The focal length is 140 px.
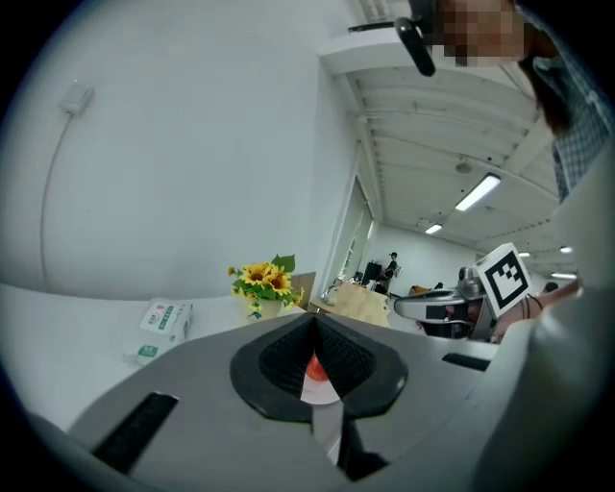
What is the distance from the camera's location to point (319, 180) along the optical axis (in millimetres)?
1157

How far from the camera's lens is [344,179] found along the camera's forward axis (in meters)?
1.642

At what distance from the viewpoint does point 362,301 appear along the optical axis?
175.1 centimetres

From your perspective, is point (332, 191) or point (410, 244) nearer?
point (332, 191)

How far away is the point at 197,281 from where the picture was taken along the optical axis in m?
0.504

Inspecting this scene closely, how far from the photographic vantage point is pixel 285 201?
875 millimetres

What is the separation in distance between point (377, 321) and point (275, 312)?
1301mm

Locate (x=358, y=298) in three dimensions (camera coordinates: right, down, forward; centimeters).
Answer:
(67.6, 75.5, 183.0)

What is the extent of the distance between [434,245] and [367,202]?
2843mm

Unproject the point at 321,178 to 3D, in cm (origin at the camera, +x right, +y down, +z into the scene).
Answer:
(10.6, -56.3, 118.2)

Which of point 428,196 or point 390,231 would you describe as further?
point 390,231

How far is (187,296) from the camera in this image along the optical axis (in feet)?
1.535

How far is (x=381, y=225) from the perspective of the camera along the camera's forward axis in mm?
4787

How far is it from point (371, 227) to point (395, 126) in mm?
3820

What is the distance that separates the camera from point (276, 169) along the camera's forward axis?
0.732 meters

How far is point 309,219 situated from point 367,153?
160.5cm

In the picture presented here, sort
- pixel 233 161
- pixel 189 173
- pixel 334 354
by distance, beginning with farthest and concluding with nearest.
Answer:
1. pixel 233 161
2. pixel 189 173
3. pixel 334 354

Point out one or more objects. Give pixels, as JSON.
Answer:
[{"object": "apple", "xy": [314, 365]}]
